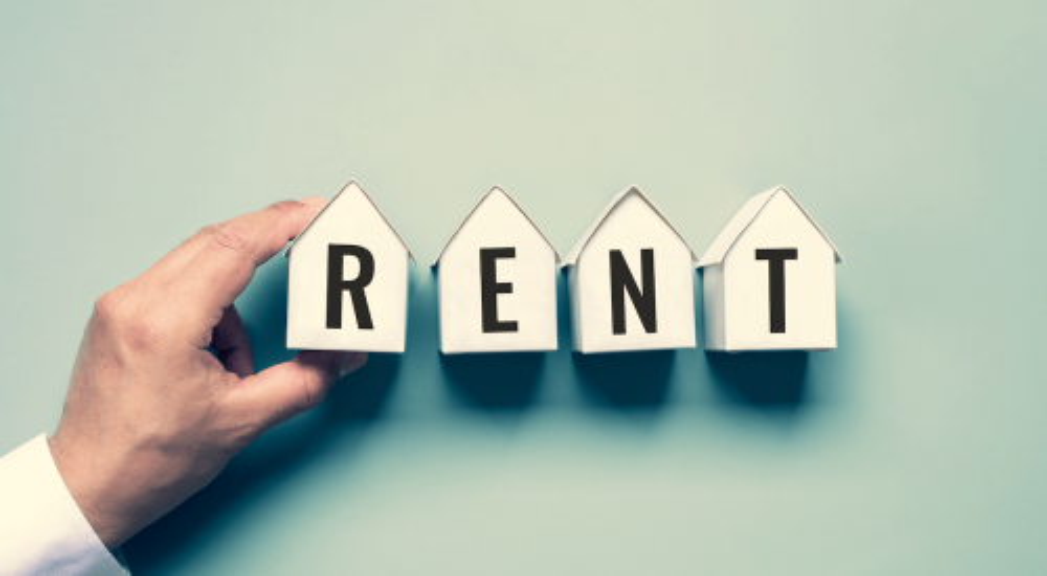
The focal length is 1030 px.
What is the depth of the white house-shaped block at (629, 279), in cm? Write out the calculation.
Edge pixels: (631, 186), (631, 351)
Real span ≈ 7.2 cm
Span in the image = 351 - 186 = 165 px
Distance = focal length · real span / span in the image = 1030 · 7.2 / 165 = 44.9 cm
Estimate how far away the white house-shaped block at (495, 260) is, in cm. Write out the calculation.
Edge pixels: (495, 186), (495, 352)
Real span ≈ 7.2 cm
Span in the image = 352 - 186 = 166 px
Distance = focal length · real span / span in the image = 1030 · 7.2 / 166 = 44.7 cm
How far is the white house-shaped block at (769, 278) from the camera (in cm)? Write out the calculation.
Edge pixels: (775, 187), (775, 350)
Real span ≈ 7.2 cm
Span in the image = 350 - 187 = 163 px
Distance = focal length · real span / span in the image = 1030 · 7.2 / 163 = 45.5 cm
